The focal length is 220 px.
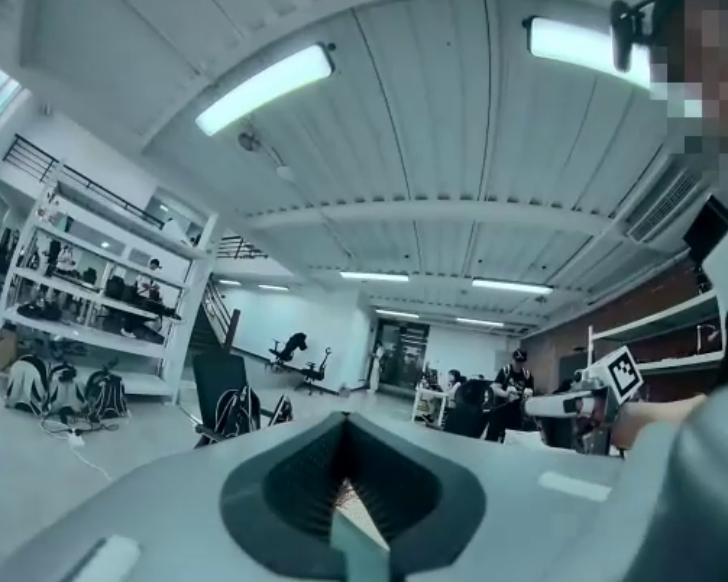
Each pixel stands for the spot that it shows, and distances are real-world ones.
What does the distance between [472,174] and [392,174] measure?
0.76m

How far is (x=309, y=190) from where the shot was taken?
251.9 centimetres

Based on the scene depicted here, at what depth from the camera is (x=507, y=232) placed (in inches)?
96.08

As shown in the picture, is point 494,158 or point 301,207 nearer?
point 494,158

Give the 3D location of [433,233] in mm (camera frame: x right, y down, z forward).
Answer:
(950, -781, 2908)

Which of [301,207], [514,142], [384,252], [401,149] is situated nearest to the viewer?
[514,142]

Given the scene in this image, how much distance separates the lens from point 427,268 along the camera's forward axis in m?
4.00

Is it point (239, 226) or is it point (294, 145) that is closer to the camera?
point (294, 145)

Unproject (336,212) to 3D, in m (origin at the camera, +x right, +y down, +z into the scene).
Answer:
(-0.334, -0.998, 2.659)

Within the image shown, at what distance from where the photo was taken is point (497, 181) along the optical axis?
1822mm

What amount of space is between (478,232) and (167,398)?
173.29 inches

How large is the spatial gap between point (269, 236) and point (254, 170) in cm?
173.9

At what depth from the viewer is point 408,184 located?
216.1 cm

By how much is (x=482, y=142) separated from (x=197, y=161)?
120.62 inches

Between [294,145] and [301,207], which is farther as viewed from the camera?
[301,207]

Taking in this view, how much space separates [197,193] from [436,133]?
3.01m

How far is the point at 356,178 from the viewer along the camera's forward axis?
2218mm

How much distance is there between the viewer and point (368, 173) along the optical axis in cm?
211.3

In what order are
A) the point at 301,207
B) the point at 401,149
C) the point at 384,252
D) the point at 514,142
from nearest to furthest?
the point at 514,142
the point at 401,149
the point at 301,207
the point at 384,252

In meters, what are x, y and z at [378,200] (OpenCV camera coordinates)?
(0.182, -1.074, 2.508)

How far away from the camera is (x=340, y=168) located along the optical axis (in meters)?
2.10

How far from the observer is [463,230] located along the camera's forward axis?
8.767ft

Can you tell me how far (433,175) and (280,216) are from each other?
2150 millimetres
